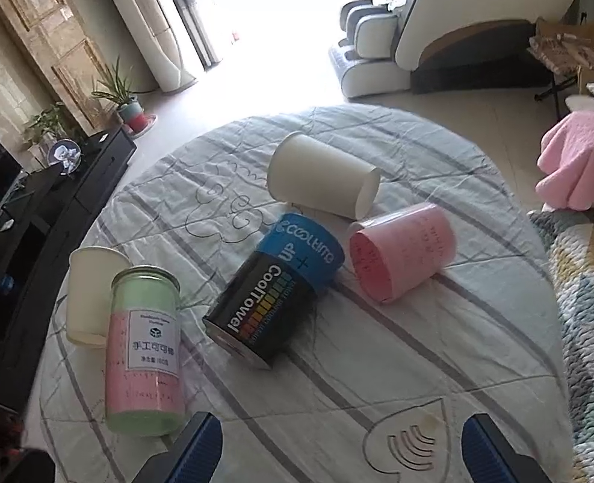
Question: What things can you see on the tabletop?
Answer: Two white cups, a pink cup, a CoolTowel can, and a green-and-pink can

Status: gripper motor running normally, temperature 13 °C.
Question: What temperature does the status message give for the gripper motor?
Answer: 13 °C

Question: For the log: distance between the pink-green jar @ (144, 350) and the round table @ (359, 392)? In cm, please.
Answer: around 16.6 cm

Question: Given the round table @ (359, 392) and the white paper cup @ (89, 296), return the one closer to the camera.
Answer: the round table

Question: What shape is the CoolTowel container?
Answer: It is a cylinder.

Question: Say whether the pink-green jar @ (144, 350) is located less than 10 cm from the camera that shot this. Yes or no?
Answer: no

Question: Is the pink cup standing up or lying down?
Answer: The pink cup is lying on its side.

